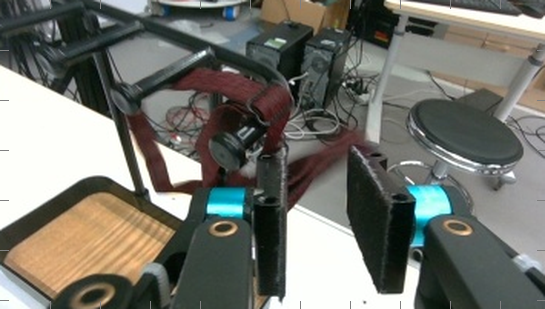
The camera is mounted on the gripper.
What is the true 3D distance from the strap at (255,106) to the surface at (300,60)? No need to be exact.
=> 1.52m
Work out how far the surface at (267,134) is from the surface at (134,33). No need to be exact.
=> 0.10m
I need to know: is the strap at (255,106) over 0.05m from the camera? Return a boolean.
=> true
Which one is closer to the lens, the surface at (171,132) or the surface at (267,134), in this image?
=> the surface at (267,134)
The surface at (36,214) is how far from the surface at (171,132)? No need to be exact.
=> 1.30m
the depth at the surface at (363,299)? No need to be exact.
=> 0.27m
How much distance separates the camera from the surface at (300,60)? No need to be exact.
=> 1.57m
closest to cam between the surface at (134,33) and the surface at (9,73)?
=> the surface at (134,33)
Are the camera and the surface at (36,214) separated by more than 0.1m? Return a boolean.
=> true
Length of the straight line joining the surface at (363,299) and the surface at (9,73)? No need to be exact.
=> 0.58m
